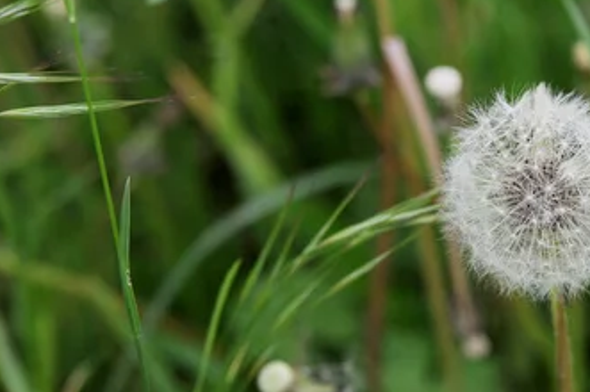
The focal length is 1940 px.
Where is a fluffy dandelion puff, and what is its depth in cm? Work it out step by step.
Location: (540, 193)
Edges: (532, 89), (548, 294)
Size in the image = sqrt((548 - 532)^2 + (294 - 89)^2) = 206 px
Real size ≈ 4.1 cm
Depth = focal length * real size / size in the image = 1940 * 4.1 / 206 = 38.6 cm
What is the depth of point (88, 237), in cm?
63.3
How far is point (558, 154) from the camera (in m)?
0.386
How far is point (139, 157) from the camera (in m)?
0.574
